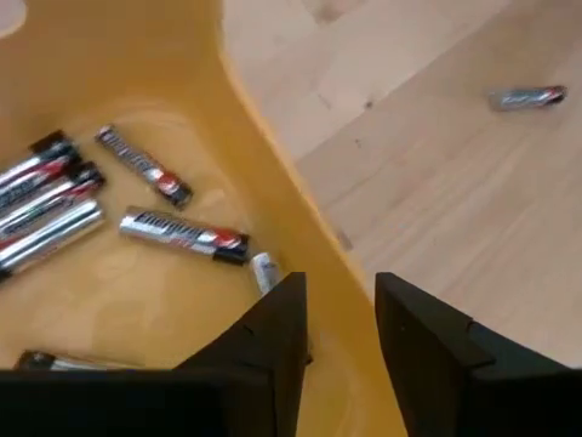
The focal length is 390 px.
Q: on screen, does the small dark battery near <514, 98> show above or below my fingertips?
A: Above.
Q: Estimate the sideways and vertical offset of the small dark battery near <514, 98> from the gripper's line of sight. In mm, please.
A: Right 109 mm, up 46 mm.
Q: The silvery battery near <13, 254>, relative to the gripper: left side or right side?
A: Left.
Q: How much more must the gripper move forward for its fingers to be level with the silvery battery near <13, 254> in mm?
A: About 30 mm.
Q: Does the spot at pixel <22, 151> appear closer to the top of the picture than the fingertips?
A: Yes.
